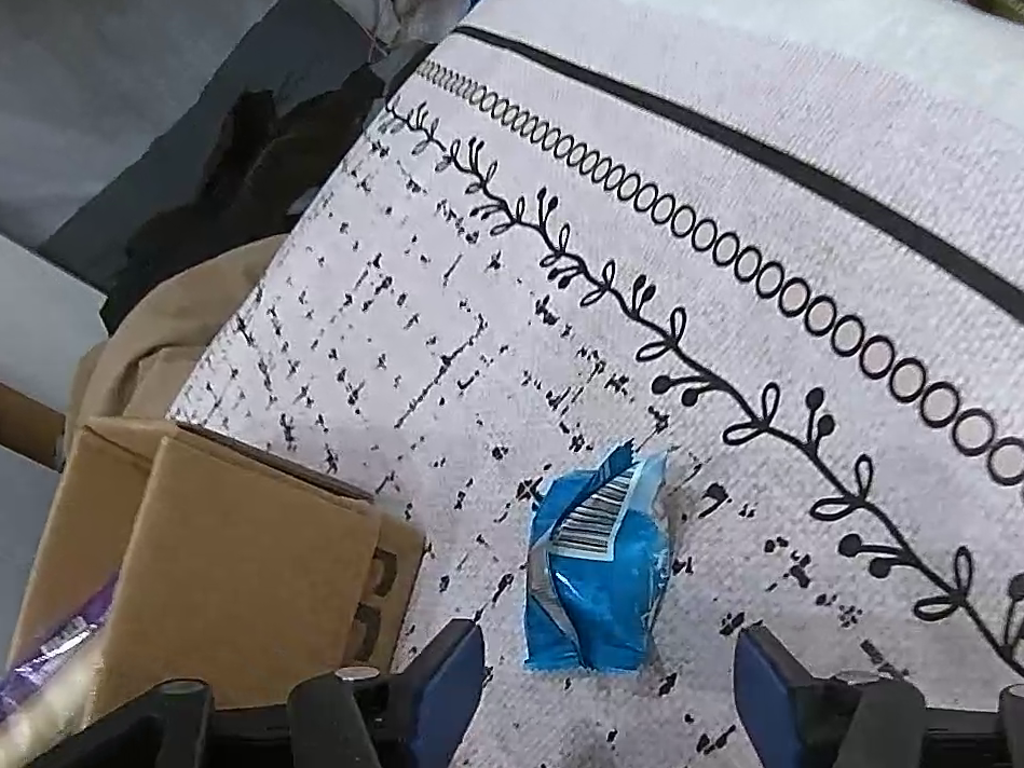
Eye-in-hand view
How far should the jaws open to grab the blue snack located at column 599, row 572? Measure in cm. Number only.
3.5
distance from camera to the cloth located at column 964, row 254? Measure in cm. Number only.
17.7
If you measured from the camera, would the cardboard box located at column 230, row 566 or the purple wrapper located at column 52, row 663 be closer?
cardboard box
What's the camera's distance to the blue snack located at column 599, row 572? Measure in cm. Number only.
18.5
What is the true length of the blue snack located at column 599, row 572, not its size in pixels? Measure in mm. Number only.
53
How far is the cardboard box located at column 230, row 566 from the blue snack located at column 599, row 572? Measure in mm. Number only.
97
